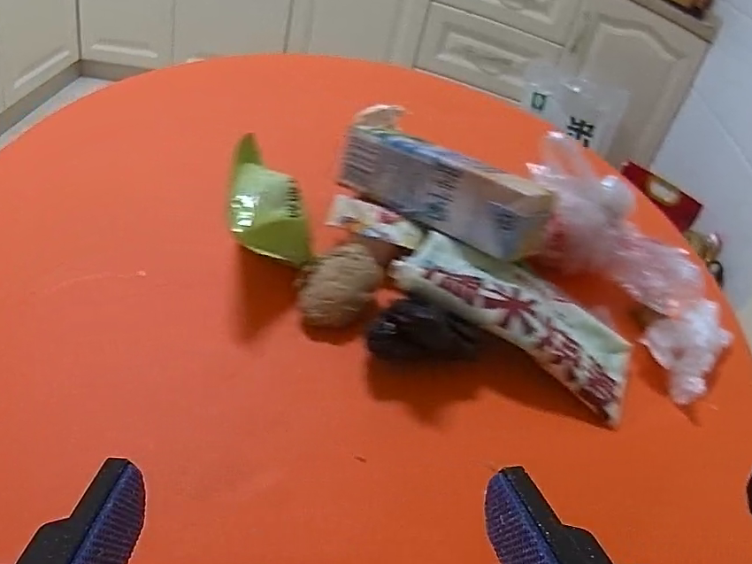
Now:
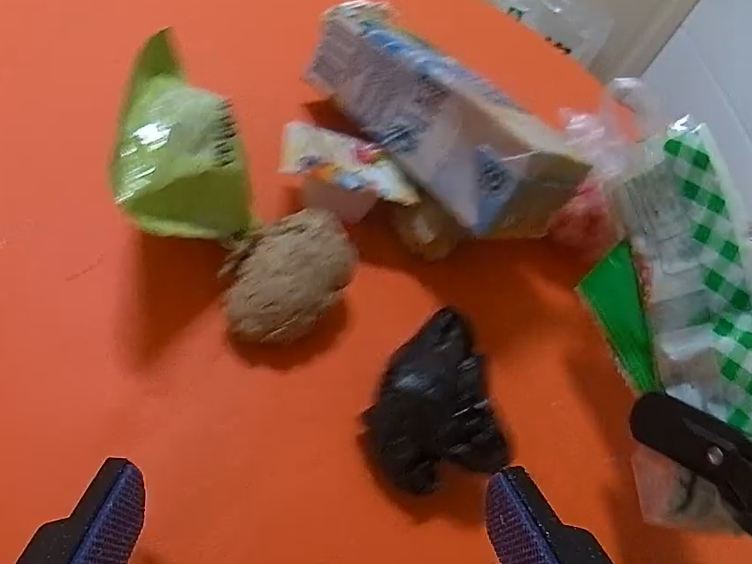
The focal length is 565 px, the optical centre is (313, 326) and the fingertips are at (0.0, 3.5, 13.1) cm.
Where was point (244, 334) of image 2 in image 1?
[311, 319]
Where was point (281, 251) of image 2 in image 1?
[333, 266]
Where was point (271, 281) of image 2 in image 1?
[327, 284]
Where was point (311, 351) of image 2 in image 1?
[356, 330]
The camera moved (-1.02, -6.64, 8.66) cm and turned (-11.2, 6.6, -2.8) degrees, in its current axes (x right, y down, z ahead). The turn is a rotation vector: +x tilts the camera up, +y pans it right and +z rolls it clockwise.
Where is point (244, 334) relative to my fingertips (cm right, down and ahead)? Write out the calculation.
Same point in image 1: (311, 319)
Lens distortion: small
With the camera's turn undone = (311, 319) rotated by (11.2, -6.6, 2.8) degrees = (248, 205)
Shift in y = 205 - 334 = -129 px
Pixels from centre = 205 - 326 = -121 px
Depth = (focal length · move down - pixels from centre · move ahead) / shift = (565 · (-6.64) - (-121) · 8.66) / (-129) = (-3751.6 - (-1047.86)) / (-129) = -2703.74 / (-129) = 21.0 cm
Right of the camera = (x - centre x) · depth / focal length = (244 - 313) · 21.0 / 565 = -2.6 cm
Down from the camera = (y - centre y) · depth / focal length = (334 - 326) · 21.0 / 565 = 0.3 cm
Offset = (right, down, depth) - fingertips = (-2.6, 0.3, 21.0) - (0.0, 3.5, 13.1) = (-2.6, -3.2, 7.9) cm
Would closing now pinch that exact spot? no
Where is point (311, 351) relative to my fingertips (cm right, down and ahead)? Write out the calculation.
Same point in image 1: (356, 330)
Lens distortion: small
With the camera's turn undone = (356, 330) rotated by (11.2, -6.6, 2.8) degrees = (293, 219)
Shift in y = 219 - 351 = -132 px
Pixels from centre = 219 - 326 = -107 px
Depth = (focal length · move down - pixels from centre · move ahead) / shift = (565 · (-6.64) - (-107) · 8.66) / (-132) = (-3751.6 - (-926.62)) / (-132) = -2824.98 / (-132) = 21.4 cm
Right of the camera = (x - centre x) · depth / focal length = (311 - 313) · 21.4 / 565 = -0.1 cm
Down from the camera = (y - centre y) · depth / focal length = (351 - 326) · 21.4 / 565 = 0.9 cm
Offset = (right, down, depth) - fingertips = (-0.1, 0.9, 21.4) - (0.0, 3.5, 13.1) = (-0.1, -2.6, 8.3) cm
Would closing now pinch that exact spot? no
